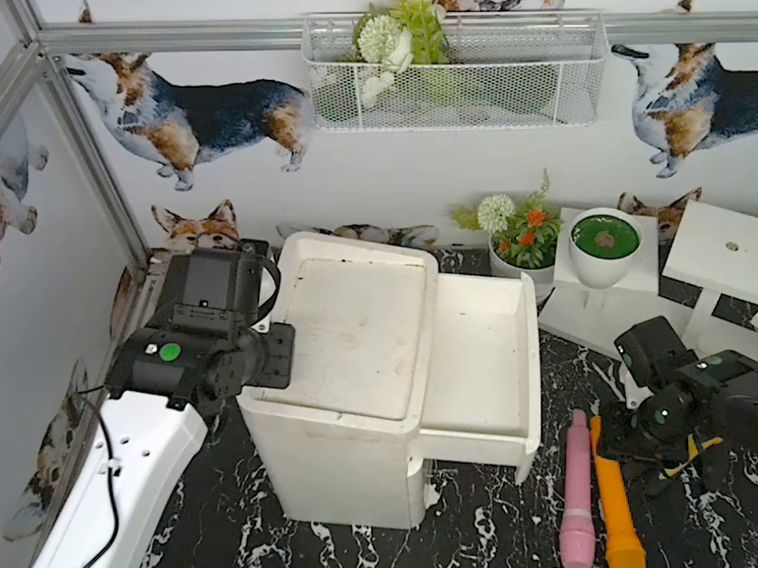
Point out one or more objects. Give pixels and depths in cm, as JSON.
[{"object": "white cup green inside", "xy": [603, 244], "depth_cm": 92.6}]
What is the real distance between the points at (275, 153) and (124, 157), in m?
0.244
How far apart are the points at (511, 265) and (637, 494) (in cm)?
38.3
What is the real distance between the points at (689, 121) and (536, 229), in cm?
32.4
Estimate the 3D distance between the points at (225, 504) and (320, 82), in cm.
58.8
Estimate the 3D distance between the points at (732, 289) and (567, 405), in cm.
29.4
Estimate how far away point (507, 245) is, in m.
1.072
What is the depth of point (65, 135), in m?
1.031
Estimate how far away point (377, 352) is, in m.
0.795
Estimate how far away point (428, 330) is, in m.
0.812
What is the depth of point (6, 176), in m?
0.882
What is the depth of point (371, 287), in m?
0.866
